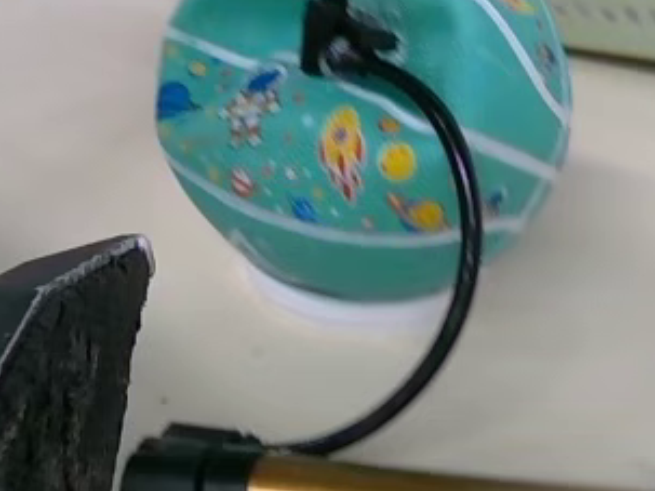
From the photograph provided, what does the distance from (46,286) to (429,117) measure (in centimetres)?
23.3

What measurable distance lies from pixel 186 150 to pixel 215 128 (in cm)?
1.8

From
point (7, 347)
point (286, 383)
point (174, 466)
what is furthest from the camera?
point (286, 383)

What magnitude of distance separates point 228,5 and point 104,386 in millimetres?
304

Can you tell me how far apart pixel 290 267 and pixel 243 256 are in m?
0.032

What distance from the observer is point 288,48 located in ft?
1.161

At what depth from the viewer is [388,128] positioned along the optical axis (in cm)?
30.8

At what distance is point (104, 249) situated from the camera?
0.093 m

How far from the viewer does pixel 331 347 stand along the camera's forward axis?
35.7 cm

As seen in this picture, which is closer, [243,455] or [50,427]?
[50,427]

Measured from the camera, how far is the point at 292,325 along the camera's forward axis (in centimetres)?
37.0

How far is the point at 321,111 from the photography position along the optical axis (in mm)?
322

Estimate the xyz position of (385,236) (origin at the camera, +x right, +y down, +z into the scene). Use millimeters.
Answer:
(22, -3, 321)

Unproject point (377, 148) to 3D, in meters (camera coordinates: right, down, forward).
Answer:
(0.018, -0.035, 0.309)

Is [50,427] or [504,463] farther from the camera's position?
[504,463]

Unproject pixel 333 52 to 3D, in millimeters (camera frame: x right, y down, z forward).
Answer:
(2, -73, 322)

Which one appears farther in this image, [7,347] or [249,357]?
[249,357]

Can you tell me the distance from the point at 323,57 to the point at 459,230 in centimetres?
8.4

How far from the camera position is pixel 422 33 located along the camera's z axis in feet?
1.029

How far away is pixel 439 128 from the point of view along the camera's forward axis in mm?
293

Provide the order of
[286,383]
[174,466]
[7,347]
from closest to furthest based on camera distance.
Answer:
[7,347], [174,466], [286,383]

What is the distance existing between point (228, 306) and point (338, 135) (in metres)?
0.104

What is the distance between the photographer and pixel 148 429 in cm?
31.7
